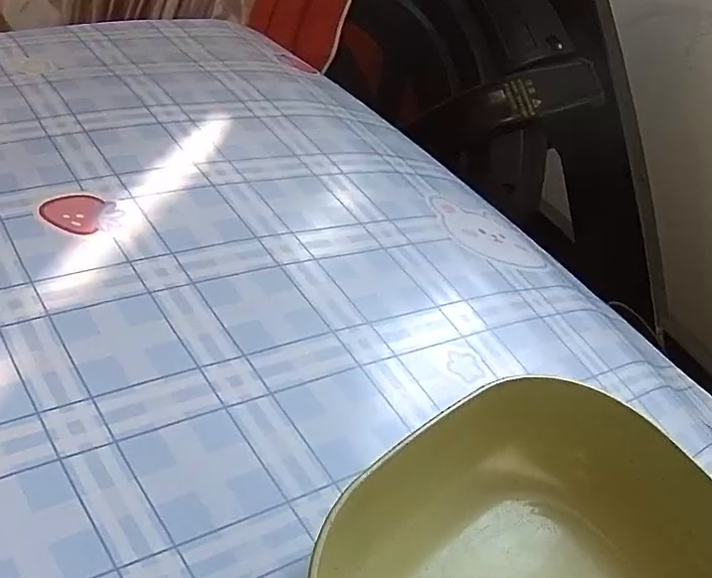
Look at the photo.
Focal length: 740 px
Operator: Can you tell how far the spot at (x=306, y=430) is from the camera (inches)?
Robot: Close to 8.3 inches.
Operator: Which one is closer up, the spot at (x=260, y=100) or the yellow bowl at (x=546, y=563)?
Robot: The yellow bowl at (x=546, y=563) is the nearer one.
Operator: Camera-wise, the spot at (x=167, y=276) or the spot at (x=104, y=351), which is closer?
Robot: Pretty sure it's the spot at (x=104, y=351).
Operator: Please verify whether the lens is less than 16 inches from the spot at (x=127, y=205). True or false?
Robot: True
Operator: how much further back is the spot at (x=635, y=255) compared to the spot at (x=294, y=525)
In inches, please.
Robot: Looks like 15.9 inches.
